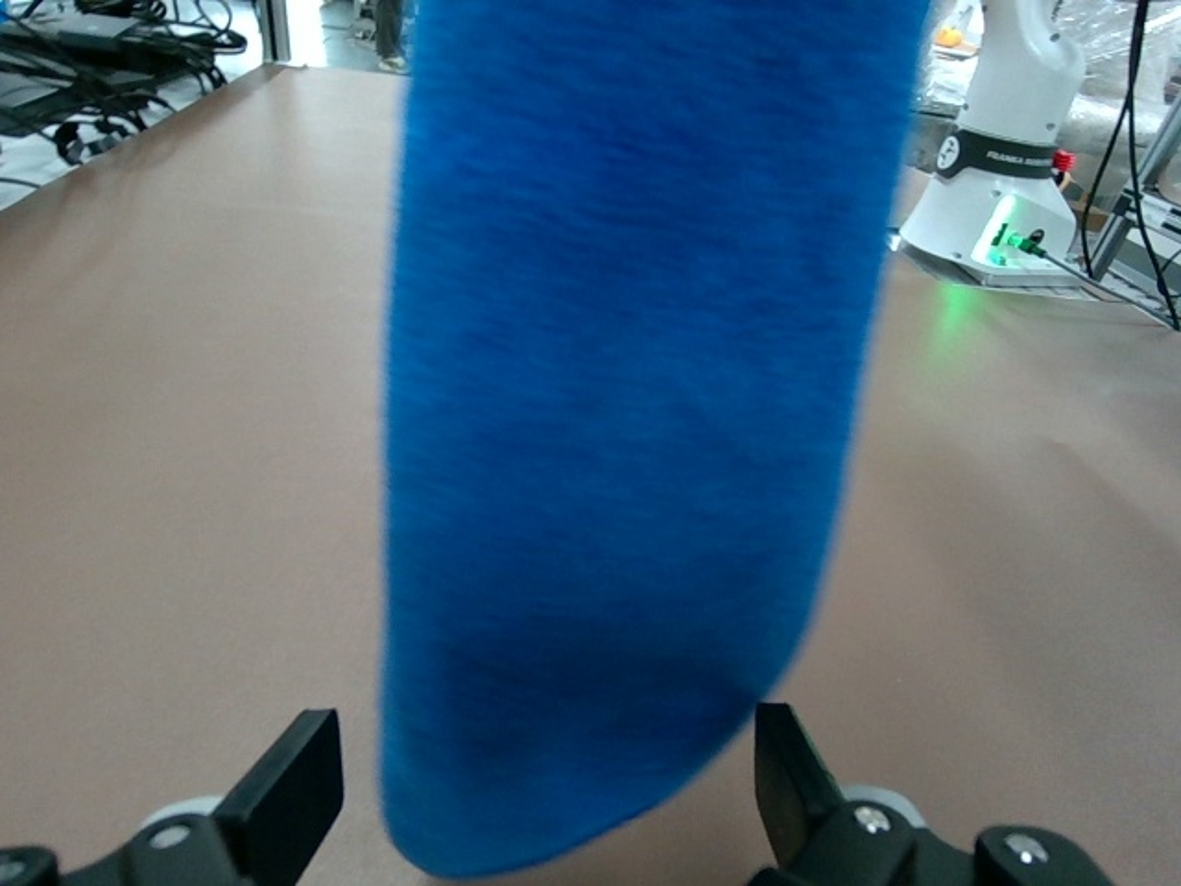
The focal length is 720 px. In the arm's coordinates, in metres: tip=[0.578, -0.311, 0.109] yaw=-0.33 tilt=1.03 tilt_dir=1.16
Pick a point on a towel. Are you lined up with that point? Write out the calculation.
Towel: pixel (628, 425)
Spot straight below the gripper: (551, 721)
Gap right in the image: about 0.006 m
Gap up in the image: about 0.005 m
Image right, in the arm's axes = (cos(yaw), sin(yaw)) = (cos(-0.33), sin(-0.33)) = (0.946, -0.324)
Image up, in the arm's axes = (-sin(yaw), cos(yaw)) = (0.324, 0.946)
Move = gap right * image right + gap up * image up = 0.006 * (0.946, -0.324) + 0.005 * (0.324, 0.946) = (0.007, 0.003) m
Target = tip + move = (0.578, -0.311) + (0.007, 0.003) = (0.585, -0.308) m
Length of the move = sqrt(0.007^2 + 0.003^2) = 0.008 m
Lined up (within 0.02 m)? 0.008 < 0.02, so yes
